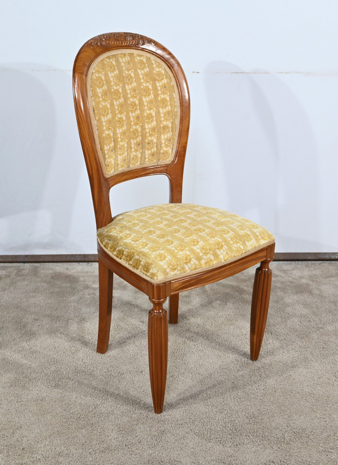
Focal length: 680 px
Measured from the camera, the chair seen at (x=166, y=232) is 6.6 feet away.
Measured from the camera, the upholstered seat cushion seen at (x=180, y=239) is 6.4 feet away.
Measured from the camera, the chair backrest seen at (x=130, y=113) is 7.2 feet away.
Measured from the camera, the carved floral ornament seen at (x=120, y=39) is 7.0 feet away.
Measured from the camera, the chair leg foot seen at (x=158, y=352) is 6.3 feet away.
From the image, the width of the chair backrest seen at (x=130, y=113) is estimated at 1.2 feet.
